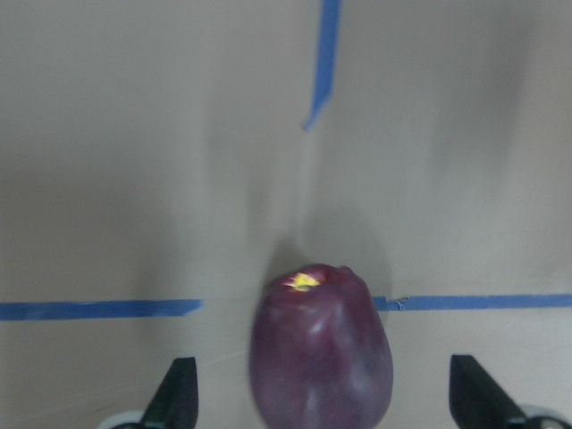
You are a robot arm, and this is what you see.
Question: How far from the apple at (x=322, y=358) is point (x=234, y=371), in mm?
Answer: 83 millimeters.

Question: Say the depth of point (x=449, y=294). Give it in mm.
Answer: 263 millimeters.

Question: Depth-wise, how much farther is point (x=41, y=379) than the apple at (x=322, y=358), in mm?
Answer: 37 millimeters.

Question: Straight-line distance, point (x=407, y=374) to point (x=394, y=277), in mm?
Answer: 73 millimeters.

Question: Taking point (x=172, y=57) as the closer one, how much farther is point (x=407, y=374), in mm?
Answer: 84 millimeters.

